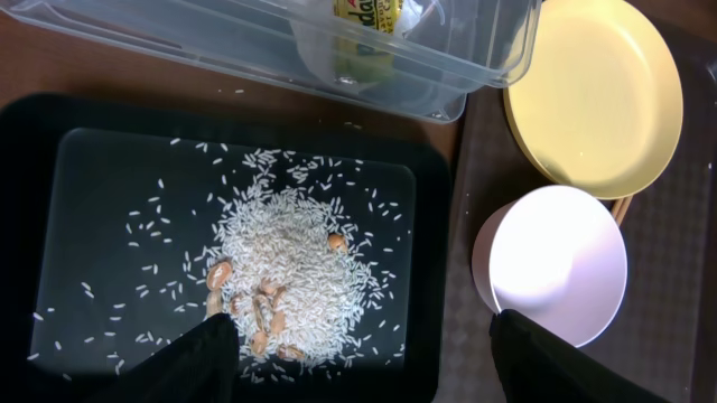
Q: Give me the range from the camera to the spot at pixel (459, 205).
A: 11.7 in.
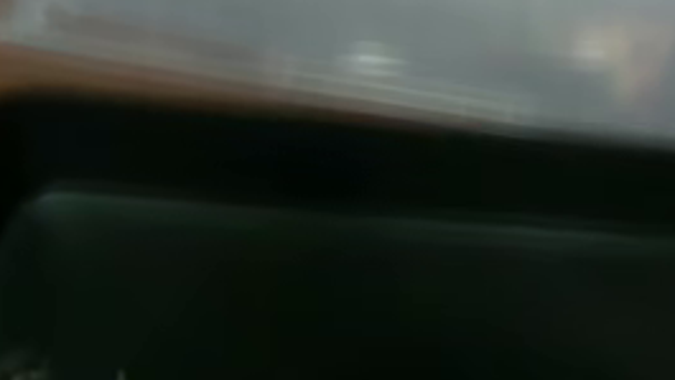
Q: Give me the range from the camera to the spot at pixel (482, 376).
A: 9.6 in.
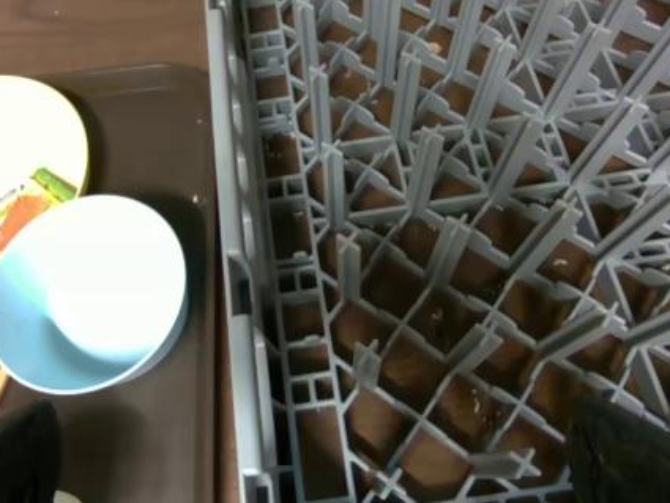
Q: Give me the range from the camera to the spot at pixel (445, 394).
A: 11.7 in.
